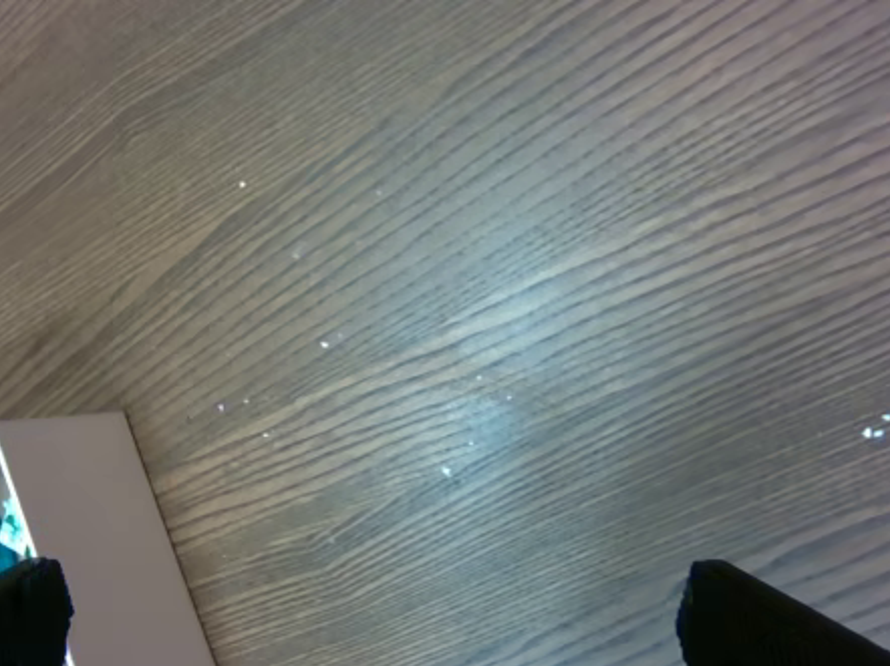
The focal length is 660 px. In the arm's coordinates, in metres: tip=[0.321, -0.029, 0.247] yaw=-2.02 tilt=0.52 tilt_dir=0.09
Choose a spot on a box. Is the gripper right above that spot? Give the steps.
Box: at (59, 463)
Going straight down, the gripper lands at: (506, 435)
Offset right in the image ≈ -0.226 m
Offset up in the image ≈ -0.017 m
Image right, in the arm's axes = (cos(yaw), sin(yaw)) = (cos(-2.02), sin(-2.02)) = (-0.434, -0.901)
Image up, in the arm's axes = (-sin(yaw), cos(yaw)) = (0.901, -0.434)
Move = offset right · image right + offset up · image up = -0.226 · (-0.434, -0.901) + (-0.017) · (0.901, -0.434) = (0.083, 0.211) m
New position = tip + move = (0.321, -0.029) + (0.083, 0.211) = (0.404, 0.182) m
Distance to move = √(0.083² + 0.211²) = 0.227 m
Lined up (within 0.02 m)? 0.227 ≥ 0.02, so no
